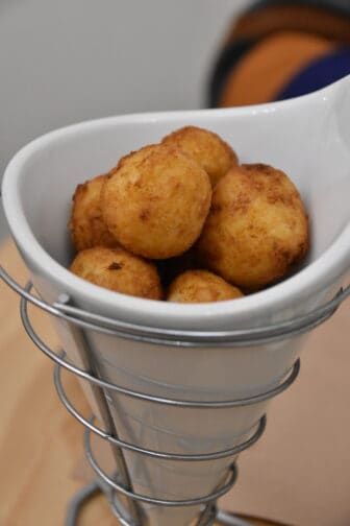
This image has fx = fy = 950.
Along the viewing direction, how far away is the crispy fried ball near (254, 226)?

11.4in

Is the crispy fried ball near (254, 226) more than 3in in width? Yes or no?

no

